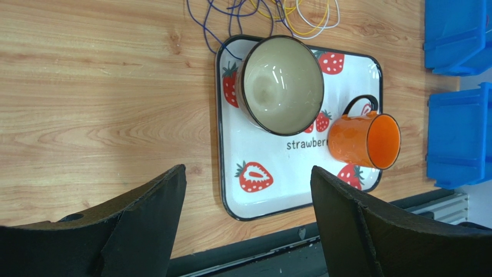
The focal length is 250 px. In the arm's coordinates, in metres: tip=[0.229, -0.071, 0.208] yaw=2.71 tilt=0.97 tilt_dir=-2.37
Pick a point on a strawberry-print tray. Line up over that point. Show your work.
Strawberry-print tray: pixel (267, 161)
Going straight down, the gripper lands at: (176, 155)
Error right in the image ≈ 0.138 m
Error up in the image ≈ -0.011 m
Image right, in the arm's axes = (cos(yaw), sin(yaw)) = (cos(2.71), sin(2.71)) = (-0.908, 0.418)
Image up, in the arm's axes = (-sin(yaw), cos(yaw)) = (-0.418, -0.908)
Move = error right × image right + error up × image up = 0.138 × (-0.908, 0.418) + (-0.011) × (-0.418, -0.908) = (-0.121, 0.068) m
Goal = tip + move = (0.229, -0.071) + (-0.121, 0.068) = (0.108, -0.003) m
Length of the move = √((-0.121)² + 0.068²) = 0.139 m
Lined up already (within 0.02 m)? 0.139 ≥ 0.02, so no
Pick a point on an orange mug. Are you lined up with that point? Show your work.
Orange mug: pixel (364, 135)
Going straight down, the gripper lands at: (176, 155)
Error right in the image ≈ 0.265 m
Error up in the image ≈ 0.030 m
Image right, in the arm's axes = (cos(yaw), sin(yaw)) = (cos(2.71), sin(2.71)) = (-0.908, 0.418)
Image up, in the arm's axes = (-sin(yaw), cos(yaw)) = (-0.418, -0.908)
Move = error right × image right + error up × image up = 0.265 × (-0.908, 0.418) + 0.030 × (-0.418, -0.908) = (-0.253, 0.084) m
Goal = tip + move = (0.229, -0.071) + (-0.253, 0.084) = (-0.024, 0.013) m
Length of the move = √((-0.253)² + 0.084²) = 0.267 m
Lined up (within 0.02 m)? 0.267 ≥ 0.02, so no
